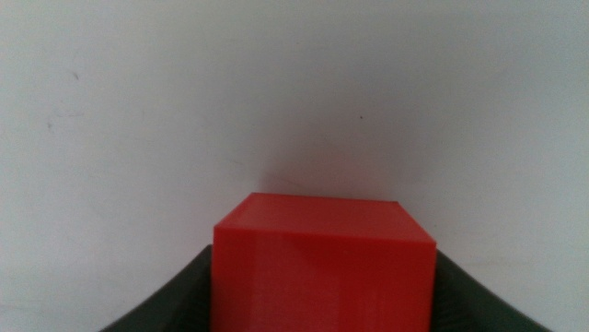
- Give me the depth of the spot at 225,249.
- That's 9.4 centimeters.
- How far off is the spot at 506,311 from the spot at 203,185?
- It's about 9.6 centimeters.
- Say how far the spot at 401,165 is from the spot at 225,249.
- The distance is about 7.1 centimeters.
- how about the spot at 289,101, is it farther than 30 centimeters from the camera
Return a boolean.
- false
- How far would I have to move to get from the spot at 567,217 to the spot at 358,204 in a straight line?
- My estimate is 7.2 centimeters.
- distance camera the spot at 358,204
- It's 13.2 centimeters away.
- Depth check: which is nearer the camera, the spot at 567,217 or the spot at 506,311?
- Going with the spot at 506,311.
